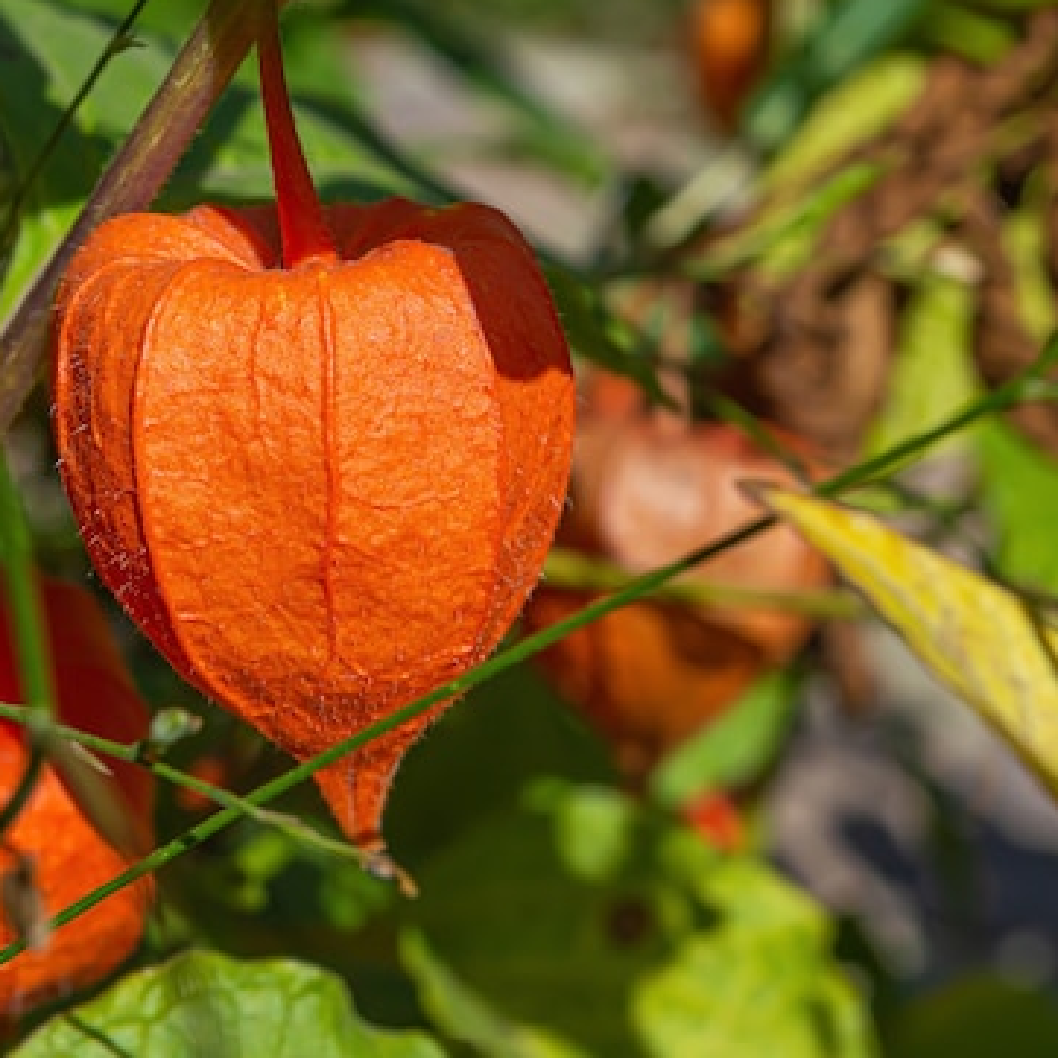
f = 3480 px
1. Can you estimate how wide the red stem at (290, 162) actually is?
about 3 millimeters
